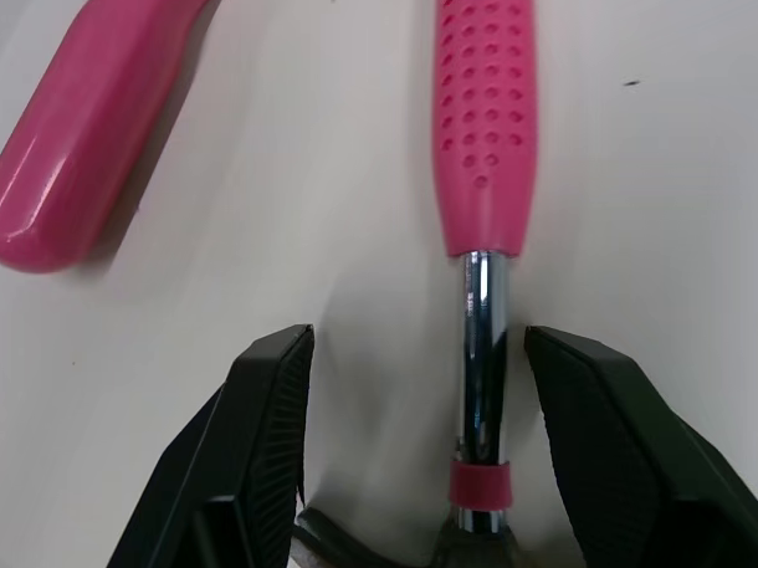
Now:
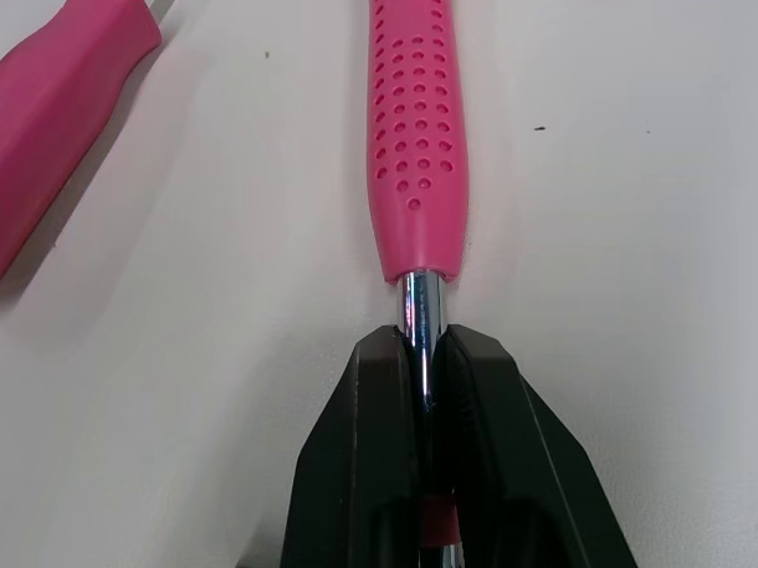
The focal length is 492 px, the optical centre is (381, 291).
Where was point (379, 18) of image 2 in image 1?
out of view
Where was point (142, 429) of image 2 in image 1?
hidden
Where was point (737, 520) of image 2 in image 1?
out of view
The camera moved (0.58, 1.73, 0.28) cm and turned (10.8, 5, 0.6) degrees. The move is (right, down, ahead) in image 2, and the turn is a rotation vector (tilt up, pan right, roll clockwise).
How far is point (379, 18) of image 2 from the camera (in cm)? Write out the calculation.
Match in image 1: out of view, so can't triangulate
Depth by eye: about 11.8 cm
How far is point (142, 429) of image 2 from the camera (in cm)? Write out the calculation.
Match in image 1: hidden, so can't triangulate
Depth by eye: about 10.1 cm
